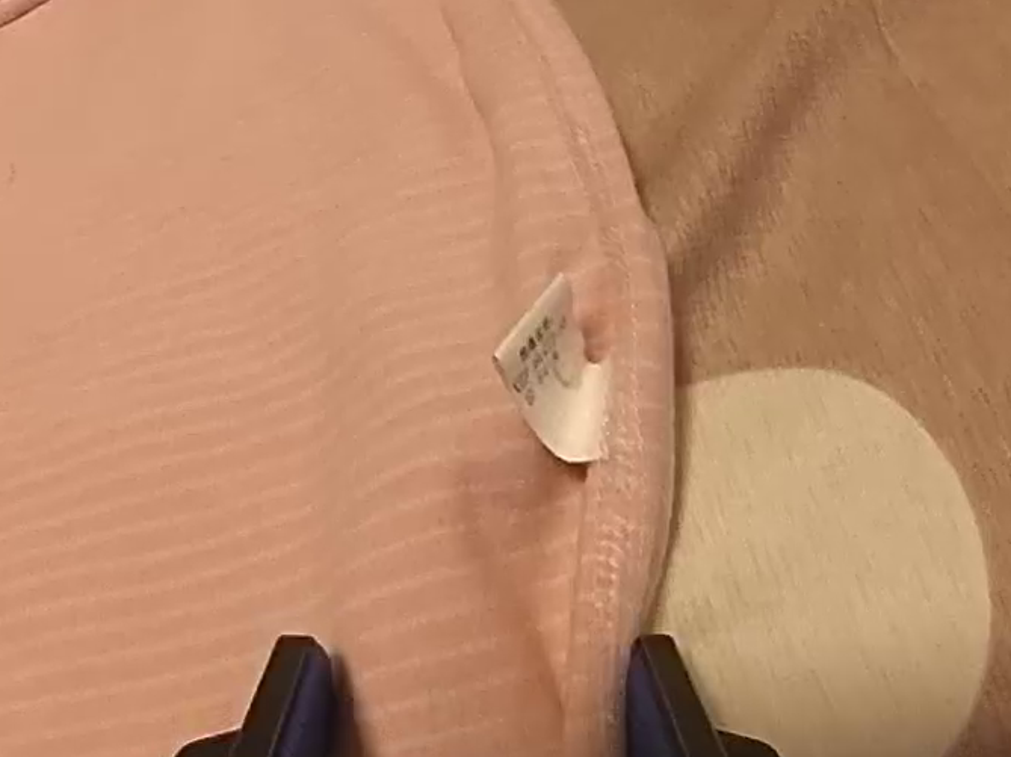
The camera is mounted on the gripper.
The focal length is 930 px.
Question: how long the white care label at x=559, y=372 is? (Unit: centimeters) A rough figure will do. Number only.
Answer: 2

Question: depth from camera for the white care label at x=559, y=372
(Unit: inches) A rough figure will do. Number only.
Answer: 5

